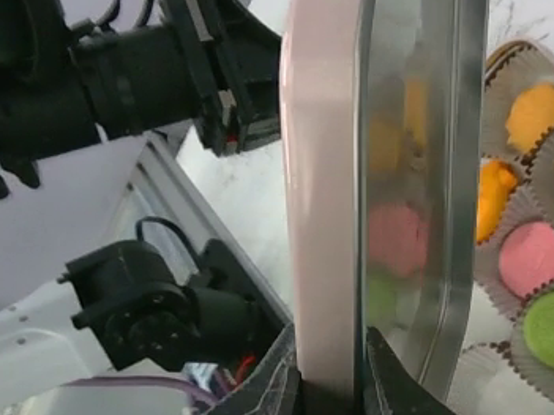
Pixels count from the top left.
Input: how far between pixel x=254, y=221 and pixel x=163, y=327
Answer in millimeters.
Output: The distance is about 158 mm.
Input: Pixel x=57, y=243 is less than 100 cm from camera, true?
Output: yes
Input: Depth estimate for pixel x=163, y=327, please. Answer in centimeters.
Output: Around 44.3 cm.
